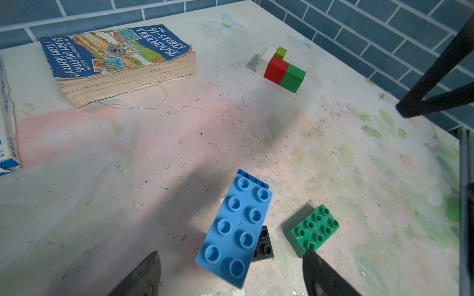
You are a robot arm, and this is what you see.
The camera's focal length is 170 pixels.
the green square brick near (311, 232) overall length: 7 cm
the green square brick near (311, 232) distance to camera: 20 cm
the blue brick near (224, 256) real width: 3 cm
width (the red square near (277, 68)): 4 cm
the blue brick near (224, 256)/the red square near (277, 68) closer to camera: The blue brick
